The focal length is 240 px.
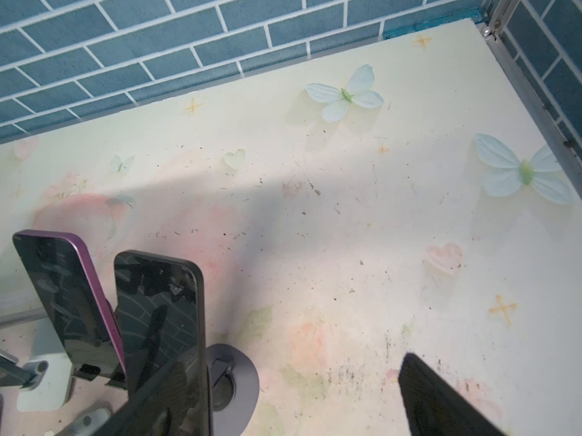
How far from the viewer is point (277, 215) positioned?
1.065 ft

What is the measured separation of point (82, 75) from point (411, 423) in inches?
24.71

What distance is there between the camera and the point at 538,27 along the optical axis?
37.3 centimetres

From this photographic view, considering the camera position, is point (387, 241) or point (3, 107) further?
point (3, 107)

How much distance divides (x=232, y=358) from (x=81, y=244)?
7.02 inches

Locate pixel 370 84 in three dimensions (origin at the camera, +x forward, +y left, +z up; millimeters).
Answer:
(383, -120, 190)

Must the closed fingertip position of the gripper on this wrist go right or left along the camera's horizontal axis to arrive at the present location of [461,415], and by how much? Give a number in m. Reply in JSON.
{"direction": "right", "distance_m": 0.046}

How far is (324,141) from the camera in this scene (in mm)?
358

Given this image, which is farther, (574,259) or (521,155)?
(521,155)

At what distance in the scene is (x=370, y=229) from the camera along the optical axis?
29.8 centimetres

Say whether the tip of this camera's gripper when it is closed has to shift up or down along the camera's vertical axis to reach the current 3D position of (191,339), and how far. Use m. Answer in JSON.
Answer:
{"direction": "down", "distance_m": 0.022}

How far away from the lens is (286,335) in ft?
0.876

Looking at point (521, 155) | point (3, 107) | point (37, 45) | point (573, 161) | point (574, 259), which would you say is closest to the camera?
point (574, 259)

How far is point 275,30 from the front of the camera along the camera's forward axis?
38.9 centimetres

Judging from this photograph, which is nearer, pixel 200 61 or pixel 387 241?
pixel 387 241

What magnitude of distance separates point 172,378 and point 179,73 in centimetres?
48.9

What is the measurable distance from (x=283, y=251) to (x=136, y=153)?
1.011ft

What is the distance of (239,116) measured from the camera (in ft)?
1.328

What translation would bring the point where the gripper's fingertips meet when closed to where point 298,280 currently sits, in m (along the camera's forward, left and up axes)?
(0.194, -0.010, -0.015)

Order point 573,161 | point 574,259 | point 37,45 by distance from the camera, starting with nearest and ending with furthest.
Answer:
point 574,259
point 573,161
point 37,45

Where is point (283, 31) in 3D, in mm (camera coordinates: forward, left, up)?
(393, 12, 272)

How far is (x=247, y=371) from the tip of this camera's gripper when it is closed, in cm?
20.0

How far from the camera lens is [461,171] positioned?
1.021 ft

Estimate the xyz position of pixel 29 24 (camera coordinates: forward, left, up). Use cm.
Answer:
(36.8, 39.1, 26.9)

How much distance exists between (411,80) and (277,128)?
0.684 feet

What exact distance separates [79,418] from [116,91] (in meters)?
0.489

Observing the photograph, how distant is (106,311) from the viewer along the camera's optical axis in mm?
218
